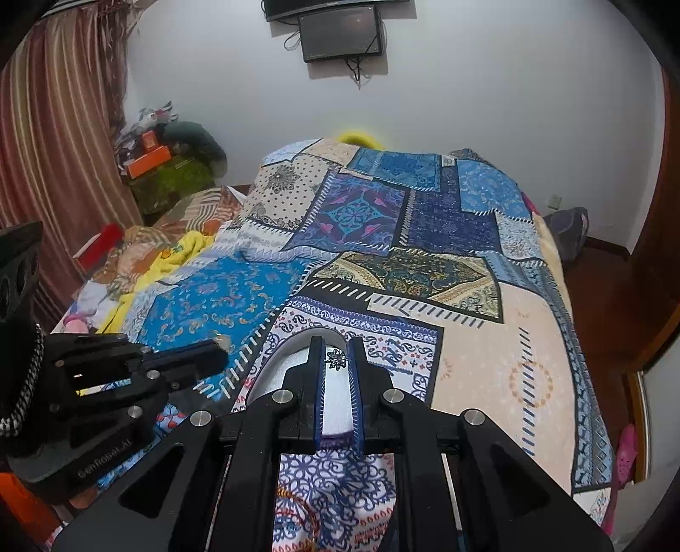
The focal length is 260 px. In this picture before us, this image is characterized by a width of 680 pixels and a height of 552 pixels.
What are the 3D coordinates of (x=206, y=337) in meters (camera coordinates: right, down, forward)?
(-0.145, 0.066, 0.275)

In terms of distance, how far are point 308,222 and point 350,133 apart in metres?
1.002

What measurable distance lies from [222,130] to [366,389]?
6.032 feet

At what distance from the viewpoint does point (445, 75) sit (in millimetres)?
891

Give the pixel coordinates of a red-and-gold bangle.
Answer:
(297, 509)

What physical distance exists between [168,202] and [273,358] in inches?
51.61

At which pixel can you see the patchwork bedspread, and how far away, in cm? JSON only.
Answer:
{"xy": [488, 340], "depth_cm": 23.8}

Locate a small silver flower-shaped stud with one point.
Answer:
(336, 360)

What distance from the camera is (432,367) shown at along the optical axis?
22.3 cm

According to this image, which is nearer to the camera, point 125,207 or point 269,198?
point 269,198

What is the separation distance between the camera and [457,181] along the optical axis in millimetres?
581

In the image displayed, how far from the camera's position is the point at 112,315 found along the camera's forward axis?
0.432m

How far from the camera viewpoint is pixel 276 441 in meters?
0.062

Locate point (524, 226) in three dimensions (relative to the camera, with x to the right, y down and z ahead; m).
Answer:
(0.430, -0.122, 0.463)

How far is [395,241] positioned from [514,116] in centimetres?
119.8

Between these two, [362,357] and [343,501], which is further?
[343,501]

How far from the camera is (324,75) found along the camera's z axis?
1.060m

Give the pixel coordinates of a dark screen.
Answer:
[340,32]

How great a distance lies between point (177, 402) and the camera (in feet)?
0.677

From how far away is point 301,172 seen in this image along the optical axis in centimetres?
60.9

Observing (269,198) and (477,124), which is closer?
(269,198)
